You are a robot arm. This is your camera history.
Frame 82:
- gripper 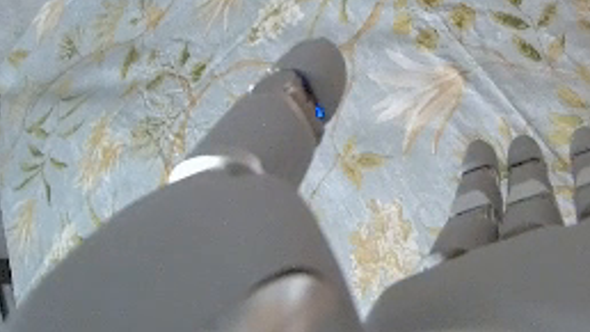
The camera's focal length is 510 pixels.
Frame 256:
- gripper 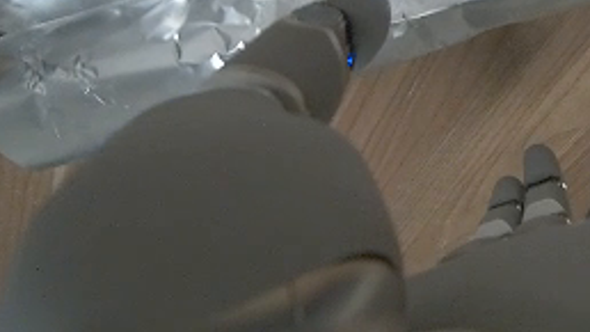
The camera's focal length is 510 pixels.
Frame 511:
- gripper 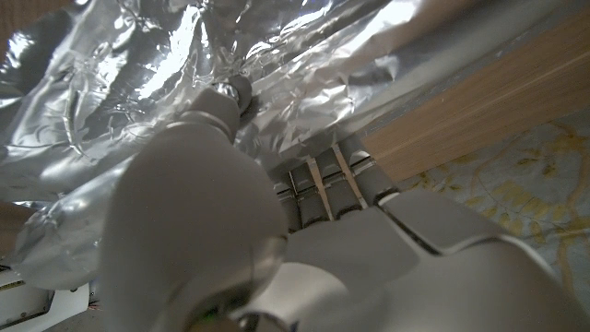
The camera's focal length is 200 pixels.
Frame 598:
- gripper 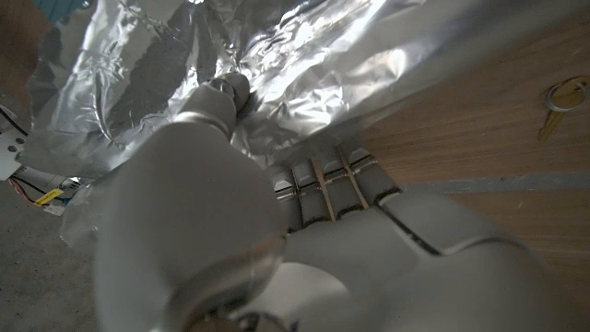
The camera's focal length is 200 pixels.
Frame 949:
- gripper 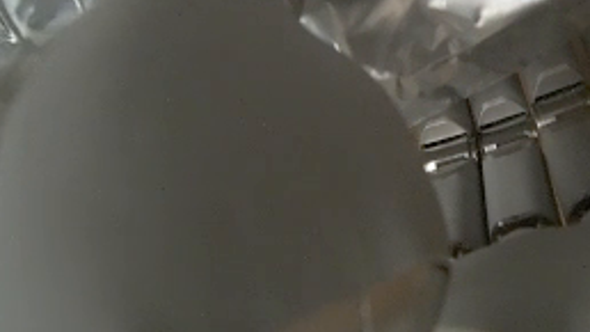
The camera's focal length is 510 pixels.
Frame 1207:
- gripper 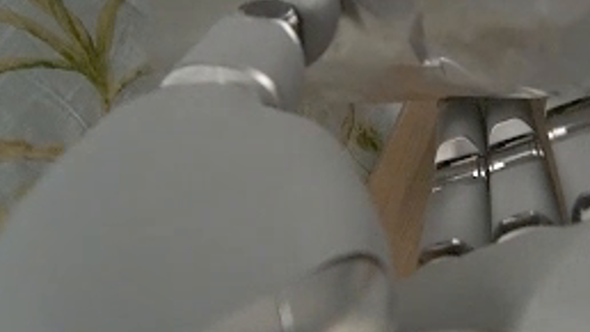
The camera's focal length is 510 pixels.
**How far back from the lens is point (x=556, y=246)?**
7 cm

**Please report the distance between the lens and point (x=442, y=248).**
10 cm

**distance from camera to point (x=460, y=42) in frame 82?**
50 cm

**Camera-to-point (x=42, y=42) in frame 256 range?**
25 cm

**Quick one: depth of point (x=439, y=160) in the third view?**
42 cm

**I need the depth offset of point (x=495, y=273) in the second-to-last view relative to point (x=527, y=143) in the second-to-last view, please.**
-3 cm

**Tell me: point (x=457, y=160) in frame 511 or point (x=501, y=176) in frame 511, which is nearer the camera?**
Point (x=501, y=176) in frame 511

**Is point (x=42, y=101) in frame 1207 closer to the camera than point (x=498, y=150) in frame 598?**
No

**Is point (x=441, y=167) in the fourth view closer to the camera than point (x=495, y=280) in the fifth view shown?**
No

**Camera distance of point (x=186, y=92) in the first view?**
73 cm

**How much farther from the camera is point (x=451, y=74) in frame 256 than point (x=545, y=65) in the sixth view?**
18 cm

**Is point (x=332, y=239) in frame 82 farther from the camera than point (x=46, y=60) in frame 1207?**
Yes

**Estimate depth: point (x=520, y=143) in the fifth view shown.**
10 cm

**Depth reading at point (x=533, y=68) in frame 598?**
14 cm

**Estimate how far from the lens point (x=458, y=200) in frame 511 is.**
39 cm

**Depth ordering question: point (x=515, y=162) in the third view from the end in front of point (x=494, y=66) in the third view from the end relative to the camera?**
No

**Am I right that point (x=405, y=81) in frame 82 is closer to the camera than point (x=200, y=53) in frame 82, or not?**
Yes

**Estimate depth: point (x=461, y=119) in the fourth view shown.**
17 cm

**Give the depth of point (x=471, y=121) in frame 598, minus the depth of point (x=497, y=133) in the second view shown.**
-14 cm

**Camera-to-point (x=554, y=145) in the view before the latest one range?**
9 cm

